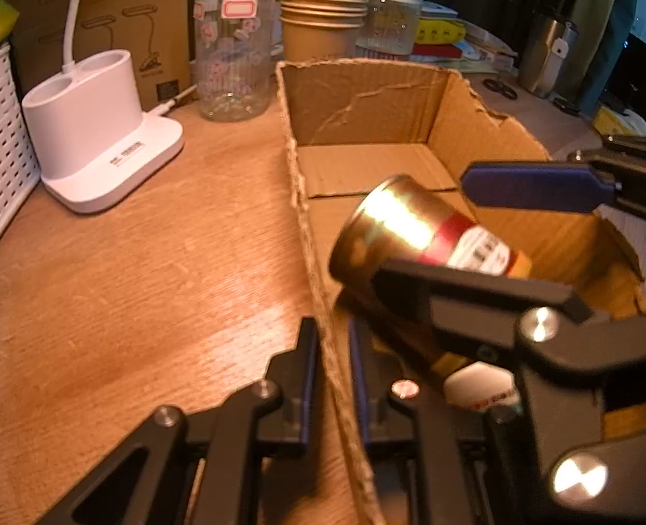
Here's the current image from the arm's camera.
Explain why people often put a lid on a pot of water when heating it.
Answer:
A lid traps heat and steam, so the water boils faster.
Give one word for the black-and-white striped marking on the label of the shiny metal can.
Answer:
Barcode
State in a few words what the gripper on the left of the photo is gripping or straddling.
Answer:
The side of the open box
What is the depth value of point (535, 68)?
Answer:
Approximately 36.7cm.
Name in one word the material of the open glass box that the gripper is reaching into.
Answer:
Cardboard
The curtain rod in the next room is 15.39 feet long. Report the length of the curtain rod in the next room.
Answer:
The curtain rod in the next room is 15.39 feet long.
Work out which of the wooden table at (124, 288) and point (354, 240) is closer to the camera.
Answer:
Point (354, 240).
